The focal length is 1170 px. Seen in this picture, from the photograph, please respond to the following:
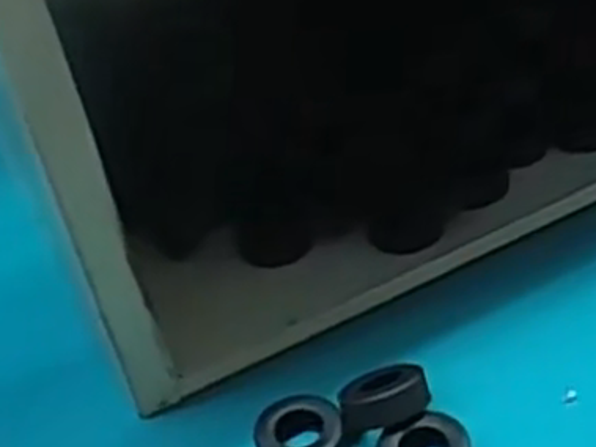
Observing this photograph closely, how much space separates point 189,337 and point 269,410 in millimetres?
67

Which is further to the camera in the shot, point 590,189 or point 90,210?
point 590,189

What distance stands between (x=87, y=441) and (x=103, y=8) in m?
0.382

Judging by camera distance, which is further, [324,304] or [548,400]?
[324,304]

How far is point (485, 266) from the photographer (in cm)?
58.1

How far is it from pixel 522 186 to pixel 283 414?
0.196m

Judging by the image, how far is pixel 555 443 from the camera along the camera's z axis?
0.490 m

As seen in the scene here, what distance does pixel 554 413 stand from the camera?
501 millimetres

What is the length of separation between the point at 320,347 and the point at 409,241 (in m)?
0.080

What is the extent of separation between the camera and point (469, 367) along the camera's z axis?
52.3 centimetres

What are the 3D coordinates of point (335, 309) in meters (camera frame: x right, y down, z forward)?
(0.018, 0.041, 0.561)

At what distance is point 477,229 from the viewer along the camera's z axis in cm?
59.4

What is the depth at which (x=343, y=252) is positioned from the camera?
0.589 m

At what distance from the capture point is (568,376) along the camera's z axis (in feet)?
1.688

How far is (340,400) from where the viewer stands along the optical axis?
50.1 cm

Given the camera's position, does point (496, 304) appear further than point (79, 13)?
No

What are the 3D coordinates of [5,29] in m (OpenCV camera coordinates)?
(-0.101, -0.067, 0.405)

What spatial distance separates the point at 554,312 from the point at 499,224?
6.8cm

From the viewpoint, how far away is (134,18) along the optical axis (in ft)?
2.707

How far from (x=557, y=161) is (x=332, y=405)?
0.212m

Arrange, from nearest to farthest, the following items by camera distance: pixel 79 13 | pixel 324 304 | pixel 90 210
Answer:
pixel 90 210, pixel 324 304, pixel 79 13

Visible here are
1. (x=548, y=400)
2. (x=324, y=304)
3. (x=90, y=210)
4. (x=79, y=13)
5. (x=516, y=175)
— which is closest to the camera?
(x=90, y=210)

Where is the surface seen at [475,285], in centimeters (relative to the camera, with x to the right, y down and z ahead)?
(8.7, 3.0, 56.8)
